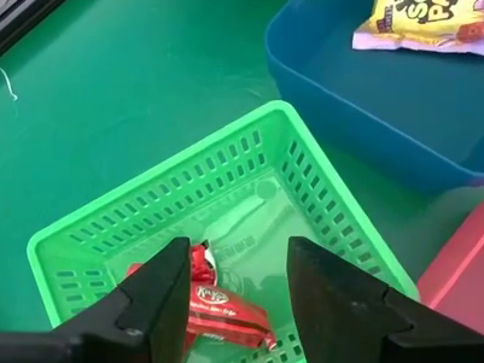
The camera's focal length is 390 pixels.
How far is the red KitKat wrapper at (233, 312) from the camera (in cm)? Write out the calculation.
Real span ≈ 2.2 cm
Endpoints: (227, 340), (238, 296)
Span in the image = √((238 − 227)² + (340 − 296)²) = 45 px
Depth = focal length × real span / span in the image = 390 × 2.2 / 45 = 19.1 cm
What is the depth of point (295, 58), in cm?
23.9
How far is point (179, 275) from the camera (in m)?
0.08
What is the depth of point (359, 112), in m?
0.17
